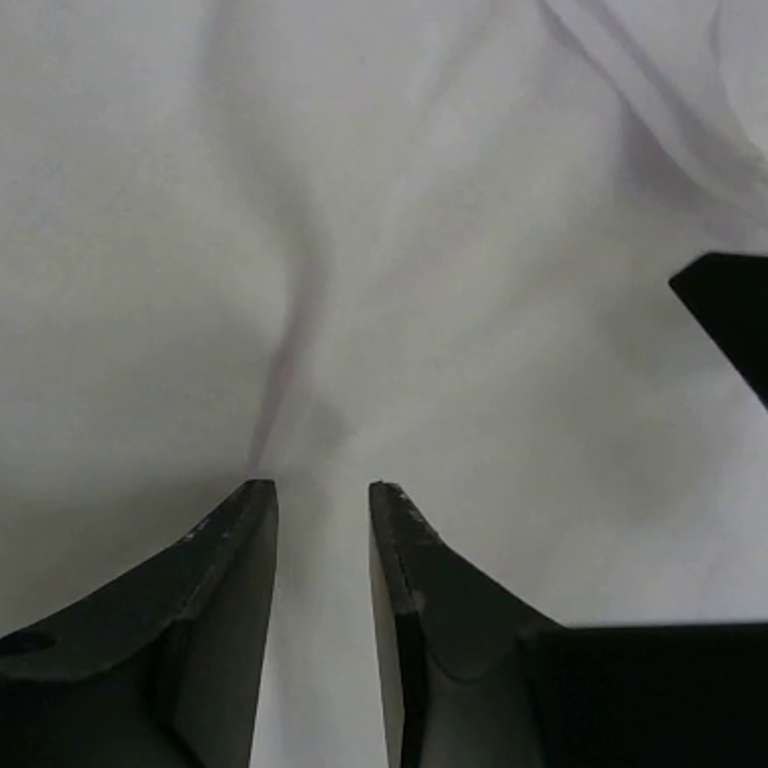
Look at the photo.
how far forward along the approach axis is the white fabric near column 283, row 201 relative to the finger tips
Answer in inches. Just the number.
1.8

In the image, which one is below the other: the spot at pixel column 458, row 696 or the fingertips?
the spot at pixel column 458, row 696

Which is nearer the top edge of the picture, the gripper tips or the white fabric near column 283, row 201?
the white fabric near column 283, row 201

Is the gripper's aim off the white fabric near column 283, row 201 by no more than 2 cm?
no

